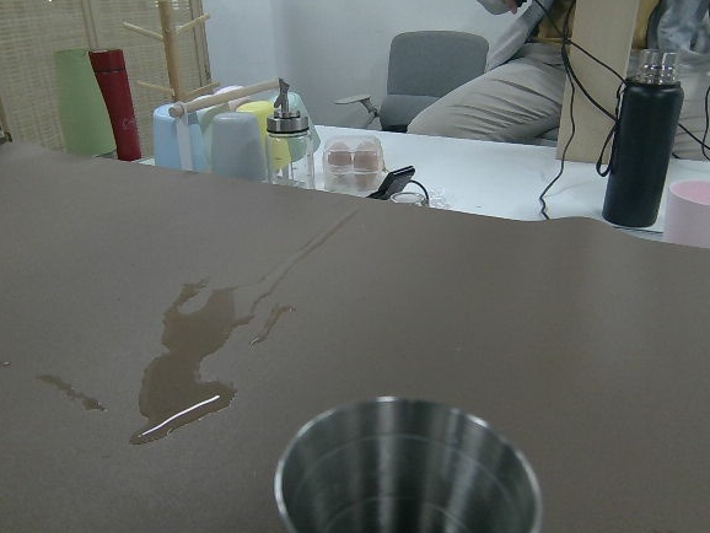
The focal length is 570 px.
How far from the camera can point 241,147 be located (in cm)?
72.4

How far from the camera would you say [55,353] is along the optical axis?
36.2 cm

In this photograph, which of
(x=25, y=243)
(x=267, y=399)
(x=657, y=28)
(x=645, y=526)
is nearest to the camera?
(x=645, y=526)

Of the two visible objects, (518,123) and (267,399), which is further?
(518,123)

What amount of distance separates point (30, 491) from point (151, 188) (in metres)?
0.443

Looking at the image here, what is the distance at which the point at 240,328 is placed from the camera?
15.13 inches

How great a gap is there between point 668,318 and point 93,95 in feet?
2.620

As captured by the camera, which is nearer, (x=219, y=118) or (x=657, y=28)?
(x=219, y=118)

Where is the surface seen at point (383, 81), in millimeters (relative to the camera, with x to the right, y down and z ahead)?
(128, -819, 2532)

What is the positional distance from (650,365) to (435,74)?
212.0cm

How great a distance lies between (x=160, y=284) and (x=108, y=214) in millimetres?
180

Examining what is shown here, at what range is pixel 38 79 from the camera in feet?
4.729

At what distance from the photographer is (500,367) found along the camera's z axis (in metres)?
0.341

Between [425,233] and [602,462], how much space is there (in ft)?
0.921

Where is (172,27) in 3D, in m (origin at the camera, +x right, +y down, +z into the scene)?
(-0.320, -0.419, 0.996)

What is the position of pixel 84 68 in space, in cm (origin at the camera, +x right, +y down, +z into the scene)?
(-38.9, -28.5, 81.4)

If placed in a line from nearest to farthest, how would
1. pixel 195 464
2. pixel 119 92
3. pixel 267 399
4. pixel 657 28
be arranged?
pixel 195 464 < pixel 267 399 < pixel 119 92 < pixel 657 28

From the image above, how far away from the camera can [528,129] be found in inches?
54.19

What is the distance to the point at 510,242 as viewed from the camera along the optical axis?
50.1 cm

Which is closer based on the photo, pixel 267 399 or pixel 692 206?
pixel 267 399

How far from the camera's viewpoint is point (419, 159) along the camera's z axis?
110.7cm

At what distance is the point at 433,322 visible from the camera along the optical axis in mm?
388

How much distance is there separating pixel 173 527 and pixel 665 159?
0.743 meters
